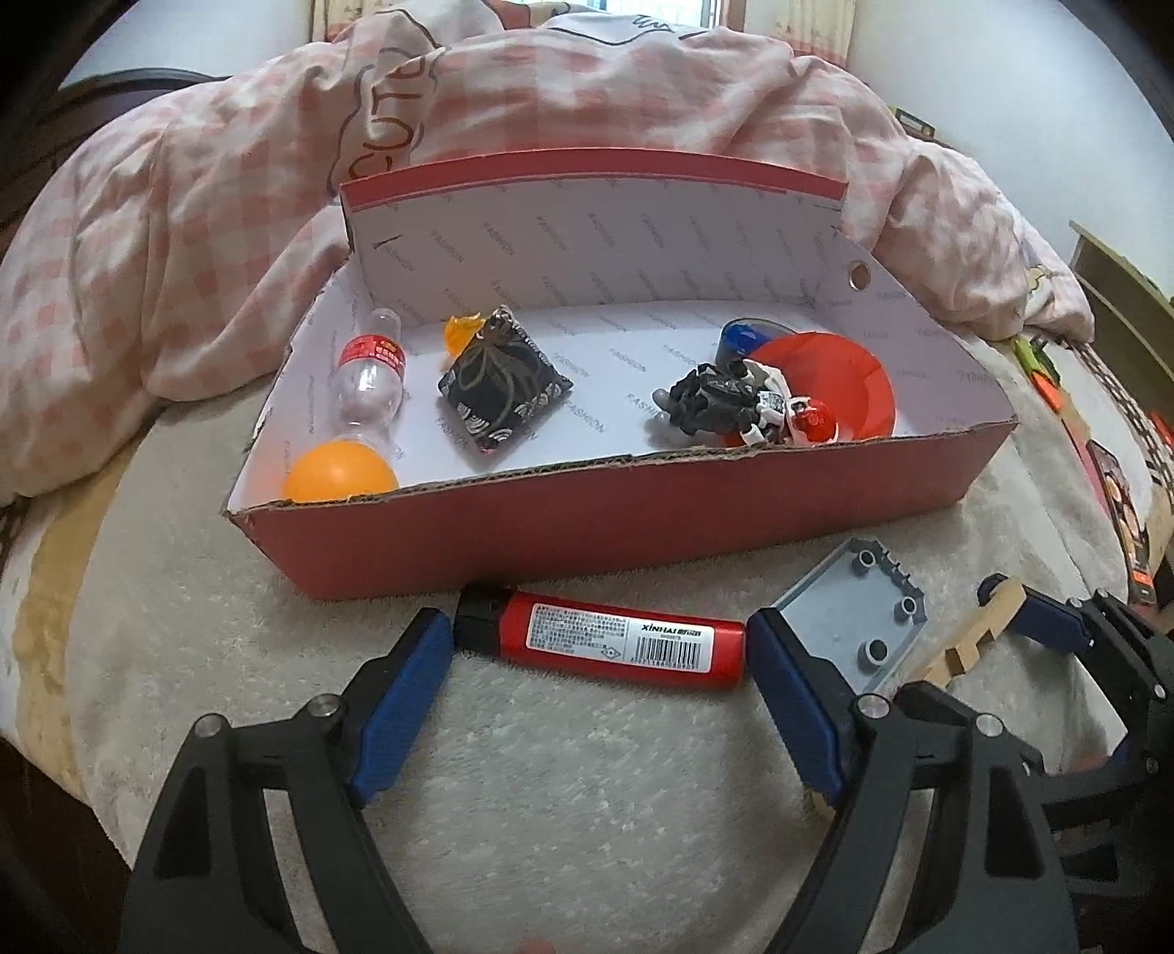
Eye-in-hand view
To tow the small bottle @ (367, 375) farther from the red disc, which way should the robot drag it, left or right?
[a] right
[b] left
b
In the camera's view, which way would the orange ball need to slide to line up with the red lighter: left or right?
[a] right
[b] left
a
If the gripper ignored the item closer to the image's bottom edge, which of the red lighter or the orange ball would it pick?
[a] the red lighter
[b] the orange ball
b
Should a gripper that must stay clear of the red lighter avoid moving left from the small bottle @ (367, 375), as seen by the camera?
[a] yes
[b] no
b
As the camera sees it, on which side, left or right, is the red disc free to be touched without a sideways swipe also catching the black patterned pouch?
[a] left
[b] right
b
Gust hitting the orange ball on its centre-facing side: would it move right or left in the photo?
[a] right
[b] left
b
